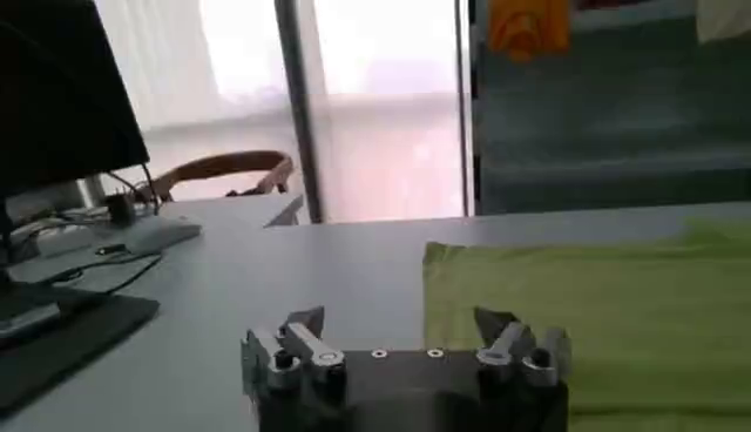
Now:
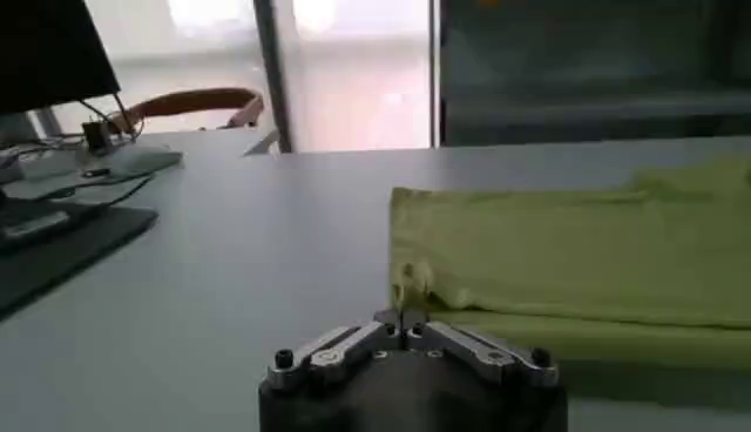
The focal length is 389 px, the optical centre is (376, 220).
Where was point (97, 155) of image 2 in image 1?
[120, 227]
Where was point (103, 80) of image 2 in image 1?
[133, 150]
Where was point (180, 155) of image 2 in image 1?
[197, 228]
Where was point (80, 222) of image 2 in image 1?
[74, 315]
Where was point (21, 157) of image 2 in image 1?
[42, 233]
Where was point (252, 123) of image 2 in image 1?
[281, 186]
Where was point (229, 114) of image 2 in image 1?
[259, 176]
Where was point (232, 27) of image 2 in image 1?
[266, 93]
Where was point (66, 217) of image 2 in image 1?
[57, 311]
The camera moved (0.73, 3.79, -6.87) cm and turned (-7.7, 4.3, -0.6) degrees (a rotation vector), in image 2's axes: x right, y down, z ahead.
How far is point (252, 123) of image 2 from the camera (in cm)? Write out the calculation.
Same point in image 1: (281, 186)
Lens distortion: small
With the camera's turn undone = (281, 186) rotated by (7.7, -4.3, 0.6) degrees = (248, 130)
Shift in y = 130 - 123 = 7 px, too small to triangulate
Estimated depth: about 147.9 cm
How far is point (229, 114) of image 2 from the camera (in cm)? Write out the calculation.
Same point in image 1: (259, 176)
Lens distortion: small
With the camera's turn undone = (259, 176) rotated by (7.7, -4.3, 0.6) degrees = (224, 119)
Shift in x = 224 - 229 = -5 px, too small to triangulate
Estimated depth: about 171.6 cm
